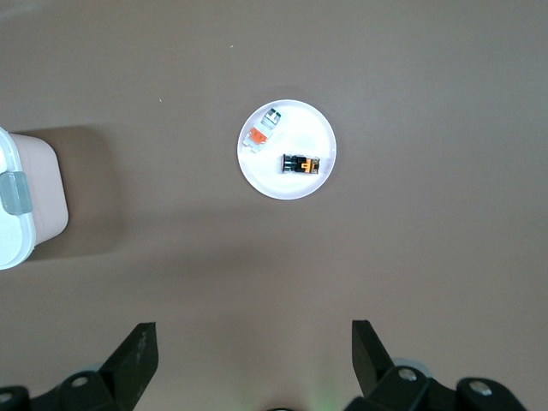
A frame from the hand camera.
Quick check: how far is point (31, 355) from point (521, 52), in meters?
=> 1.152 m
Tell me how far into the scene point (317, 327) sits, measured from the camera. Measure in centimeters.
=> 68.7 cm
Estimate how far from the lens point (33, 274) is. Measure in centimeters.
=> 68.4 cm
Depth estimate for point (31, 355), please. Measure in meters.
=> 0.712 m
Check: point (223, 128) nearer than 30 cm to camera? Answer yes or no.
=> no
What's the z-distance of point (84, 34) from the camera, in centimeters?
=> 60.9 cm
